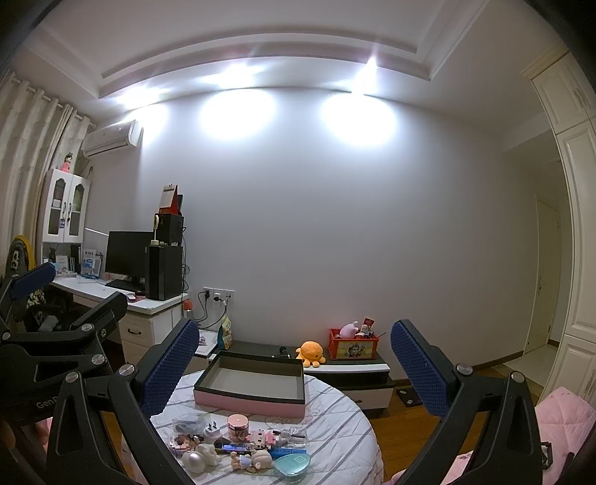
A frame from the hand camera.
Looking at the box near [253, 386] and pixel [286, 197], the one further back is pixel [286, 197].
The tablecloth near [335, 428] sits 0.4 m from the camera.
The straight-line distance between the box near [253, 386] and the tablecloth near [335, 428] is 0.3 m.
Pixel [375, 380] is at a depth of 1.3 m.
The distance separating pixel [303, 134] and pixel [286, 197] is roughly 0.6 m.
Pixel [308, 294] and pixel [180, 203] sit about 1.1 m from each other.
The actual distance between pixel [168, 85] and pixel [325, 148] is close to 1.6 m.
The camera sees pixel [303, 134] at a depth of 1.6 m.
